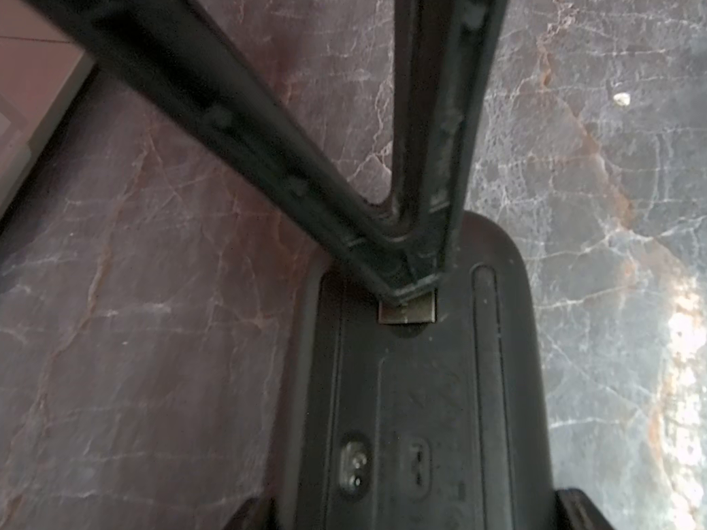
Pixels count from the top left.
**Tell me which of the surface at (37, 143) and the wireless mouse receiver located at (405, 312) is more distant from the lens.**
The surface at (37, 143) sits farther back.

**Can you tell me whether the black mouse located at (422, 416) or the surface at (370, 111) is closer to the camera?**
The black mouse located at (422, 416), I think.

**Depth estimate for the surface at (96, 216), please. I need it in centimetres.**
15.6 centimetres from the camera.

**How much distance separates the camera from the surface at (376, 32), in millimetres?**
About 160 millimetres from the camera.

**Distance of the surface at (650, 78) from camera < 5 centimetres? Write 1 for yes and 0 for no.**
0

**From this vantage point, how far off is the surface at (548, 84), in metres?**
Roughly 0.136 metres from the viewpoint.

